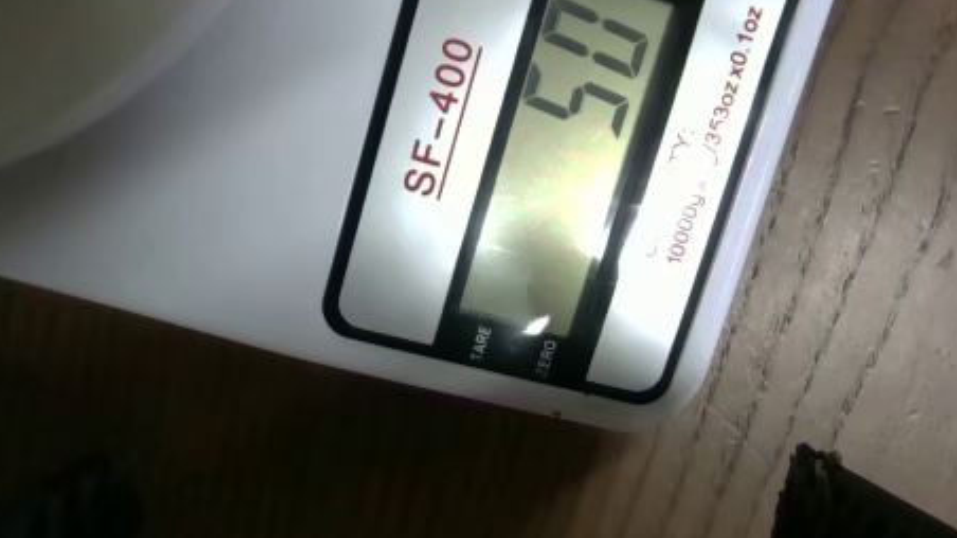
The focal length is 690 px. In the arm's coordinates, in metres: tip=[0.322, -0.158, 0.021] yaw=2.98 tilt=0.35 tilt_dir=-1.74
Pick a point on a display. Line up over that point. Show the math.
Display: at (602, 30)
Spot straight below the gripper: (456, 422)
Offset right in the image ~ 0.021 m
Offset up in the image ~ 0.065 m
Image right, in the arm's axes = (cos(yaw), sin(yaw)) = (cos(2.98), sin(2.98)) = (-0.987, 0.161)
Image up, in the arm's axes = (-sin(yaw), cos(yaw)) = (-0.161, -0.987)
Move = offset right * image right + offset up * image up = 0.021 * (-0.987, 0.161) + 0.065 * (-0.161, -0.987) = (-0.031, -0.061) m
Target = tip + move = (0.322, -0.158) + (-0.031, -0.061) = (0.291, -0.219) m
Distance to move = sqrt((-0.031)**2 + (-0.061)**2) = 0.068 m
Lined up to begin with (within 0.02 m)? 0.068 >= 0.02, so no
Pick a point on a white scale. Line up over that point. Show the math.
White scale: at (428, 187)
Spot straight below the gripper: (456, 422)
Offset right in the image ~ -0.004 m
Offset up in the image ~ 0.043 m
Image right, in the arm's axes = (cos(yaw), sin(yaw)) = (cos(2.98), sin(2.98)) = (-0.987, 0.161)
Image up, in the arm's axes = (-sin(yaw), cos(yaw)) = (-0.161, -0.987)
Move = offset right * image right + offset up * image up = -0.004 * (-0.987, 0.161) + 0.043 * (-0.161, -0.987) = (-0.003, -0.043) m
Target = tip + move = (0.322, -0.158) + (-0.003, -0.043) = (0.319, -0.201) m
Distance to move = sqrt((-0.003)**2 + (-0.043)**2) = 0.043 m
Lined up to begin with (within 0.02 m)? 0.043 >= 0.02, so no
